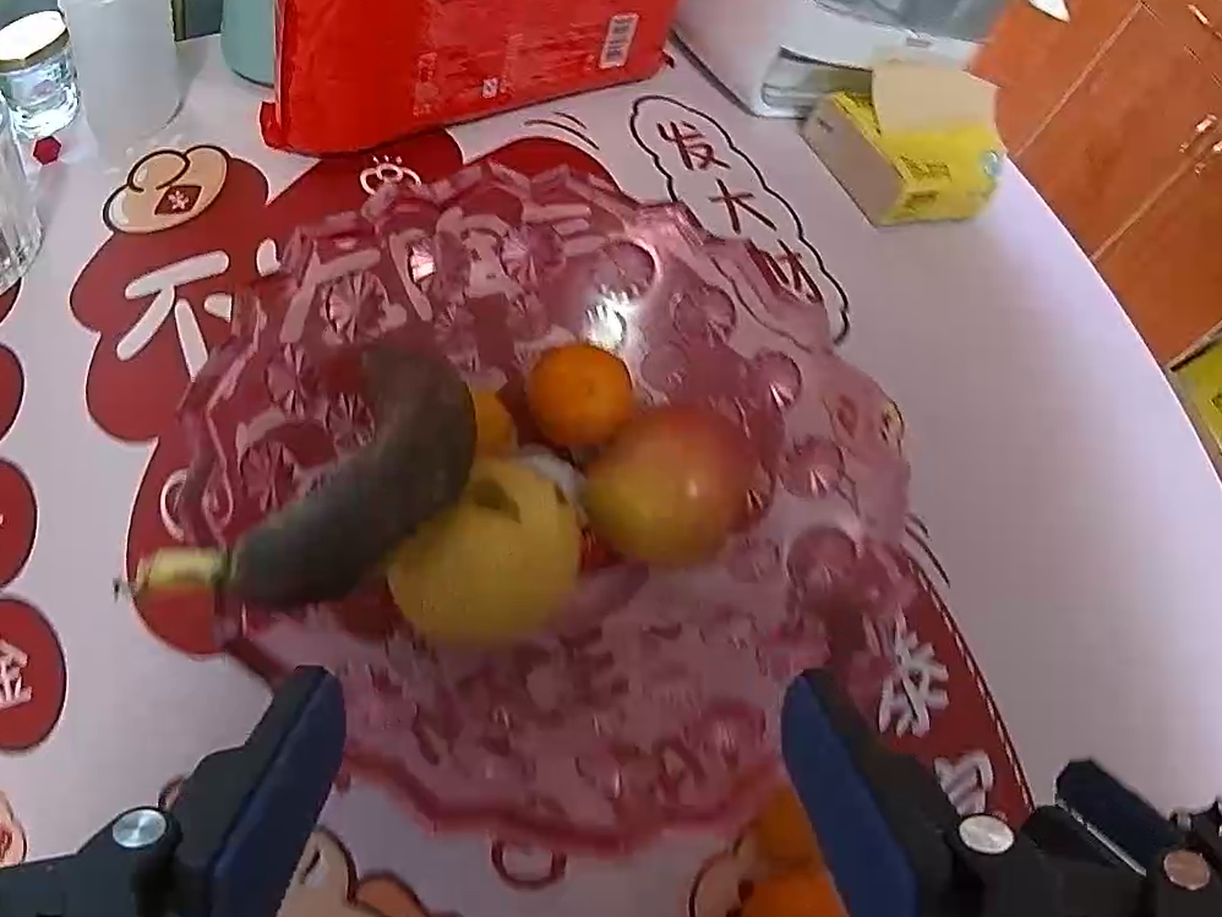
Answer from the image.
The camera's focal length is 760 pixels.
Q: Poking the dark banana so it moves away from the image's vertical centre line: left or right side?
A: right
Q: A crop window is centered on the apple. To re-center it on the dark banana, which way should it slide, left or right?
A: left
